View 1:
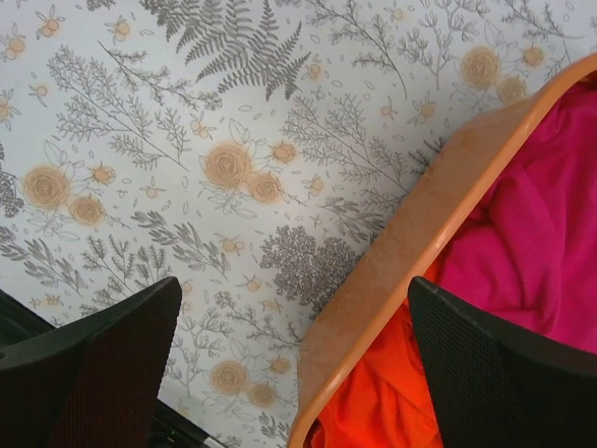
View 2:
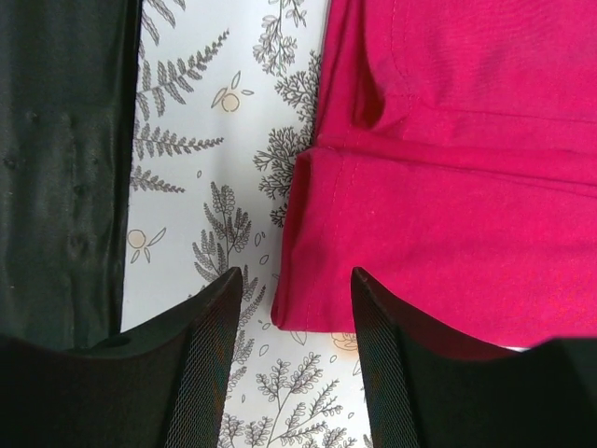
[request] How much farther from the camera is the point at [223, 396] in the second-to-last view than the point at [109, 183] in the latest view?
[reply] 10.3 in.
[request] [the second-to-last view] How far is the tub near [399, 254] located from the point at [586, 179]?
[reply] 4.9 in.
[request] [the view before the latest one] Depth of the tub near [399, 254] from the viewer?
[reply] 11.1 in.
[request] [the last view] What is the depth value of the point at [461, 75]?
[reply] 6.4 in.
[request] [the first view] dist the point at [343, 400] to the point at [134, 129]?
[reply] 11.9 in.
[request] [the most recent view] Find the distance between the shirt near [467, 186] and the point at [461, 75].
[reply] 2.0 in.
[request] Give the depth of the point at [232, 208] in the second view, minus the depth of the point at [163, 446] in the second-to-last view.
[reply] -8.9 in.
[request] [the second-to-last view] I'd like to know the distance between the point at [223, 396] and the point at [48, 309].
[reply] 7.8 in.
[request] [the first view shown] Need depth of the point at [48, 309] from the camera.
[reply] 15.4 in.
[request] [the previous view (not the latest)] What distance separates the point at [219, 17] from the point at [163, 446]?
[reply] 16.5 in.
